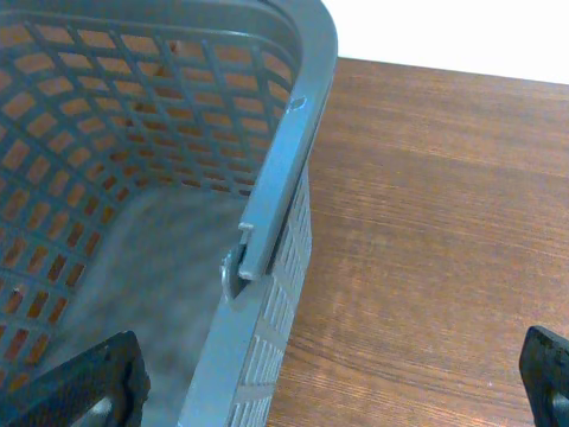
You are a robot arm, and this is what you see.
Question: Compute the distance along the gripper's forward axis from the finger tips to the grey lattice plastic basket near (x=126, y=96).
Answer: 27.7 cm

Question: Please say if the grey lattice plastic basket is on the left or right of the tool.
Answer: left

Question: wrist camera vertical offset from the tool axis to the grey lattice plastic basket
Answer: up: 1.7 cm

